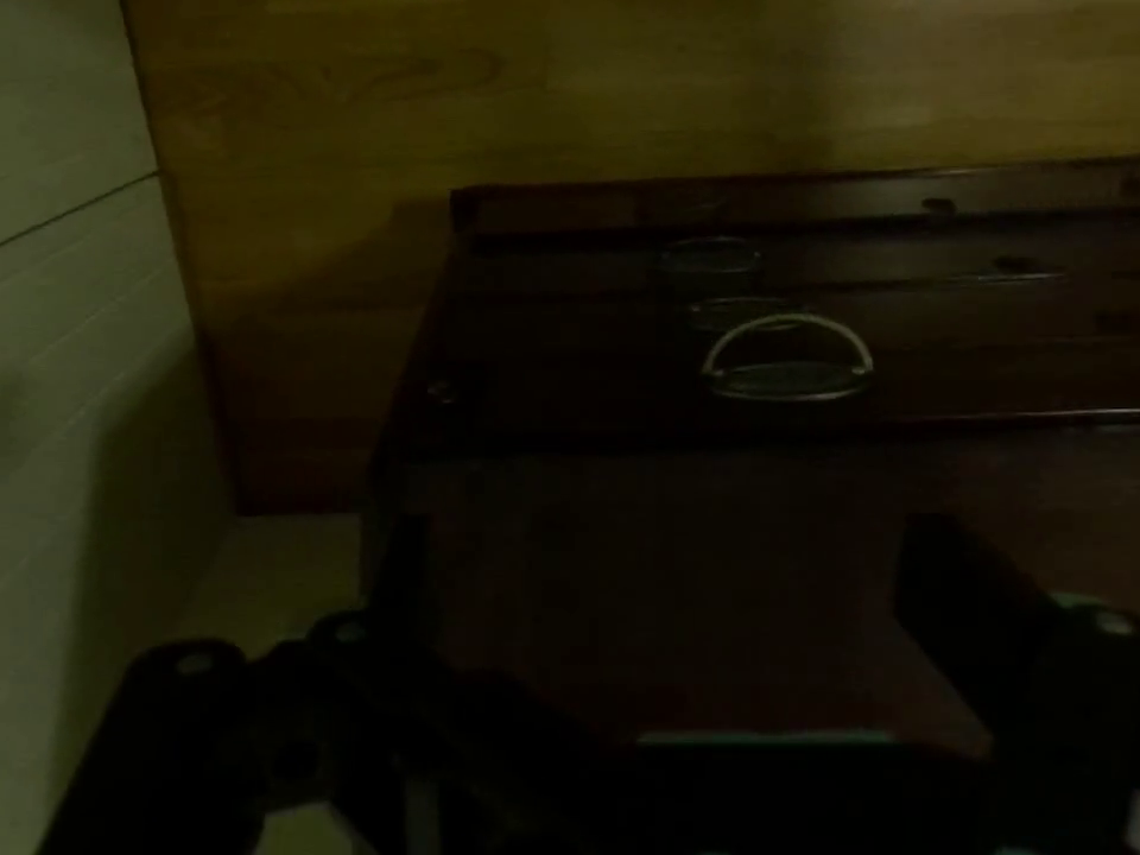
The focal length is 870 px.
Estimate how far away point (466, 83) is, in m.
1.141
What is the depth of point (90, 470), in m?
0.974
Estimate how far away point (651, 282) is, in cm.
74.1
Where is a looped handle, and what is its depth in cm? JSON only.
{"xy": [770, 381], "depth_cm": 53.5}
